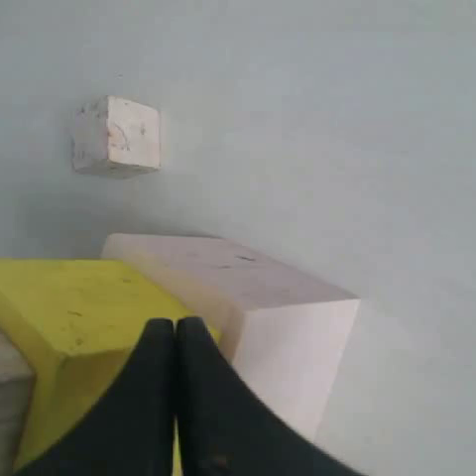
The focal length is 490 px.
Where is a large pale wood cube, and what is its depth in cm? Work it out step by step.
Location: (116, 129)
Edge pixels: (73, 135), (158, 138)
Size in pixels = sqrt((158 - 73)**2 + (138 - 135)**2) = 85 px
True size ~ 5.3 cm
Depth = focal length * true size / size in pixels = 490 * 5.3 / 85 = 30.6 cm
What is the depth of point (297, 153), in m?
0.236
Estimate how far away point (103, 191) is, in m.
0.349
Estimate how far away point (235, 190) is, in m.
0.262
